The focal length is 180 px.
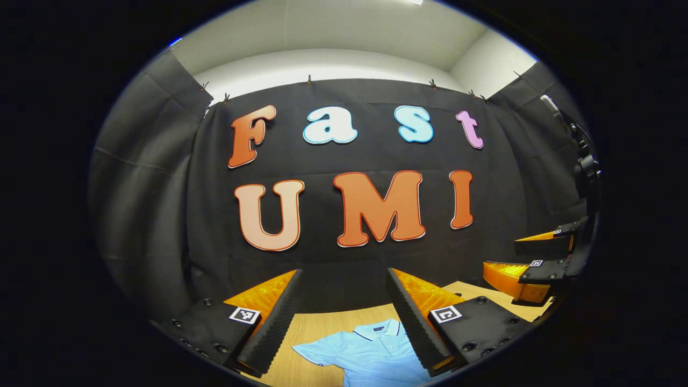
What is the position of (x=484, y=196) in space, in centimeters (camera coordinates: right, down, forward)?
(77.6, -0.7, 71.3)

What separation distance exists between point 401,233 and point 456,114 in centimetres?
87.4

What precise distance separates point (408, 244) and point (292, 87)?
111.5 cm

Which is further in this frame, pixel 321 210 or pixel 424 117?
pixel 424 117

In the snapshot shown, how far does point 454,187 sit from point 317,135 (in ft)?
2.27

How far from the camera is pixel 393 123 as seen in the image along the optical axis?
733 millimetres

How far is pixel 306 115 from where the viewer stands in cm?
73.6

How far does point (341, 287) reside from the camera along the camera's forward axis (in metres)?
0.65

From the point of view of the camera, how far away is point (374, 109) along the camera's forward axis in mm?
743

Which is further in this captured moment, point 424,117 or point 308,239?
point 424,117

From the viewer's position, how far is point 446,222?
67.8 centimetres

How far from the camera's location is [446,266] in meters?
0.67

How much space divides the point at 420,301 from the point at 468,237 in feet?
2.79

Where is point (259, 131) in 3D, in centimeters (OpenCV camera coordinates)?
(-41.3, -37.3, 71.7)

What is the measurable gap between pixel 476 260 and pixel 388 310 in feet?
1.87

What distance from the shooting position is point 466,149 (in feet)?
2.42

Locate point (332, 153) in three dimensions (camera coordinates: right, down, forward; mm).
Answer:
(-45, -209, 694)

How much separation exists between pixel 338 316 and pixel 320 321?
3.34 inches

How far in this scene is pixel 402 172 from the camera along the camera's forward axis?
0.68 m

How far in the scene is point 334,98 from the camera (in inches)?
29.89
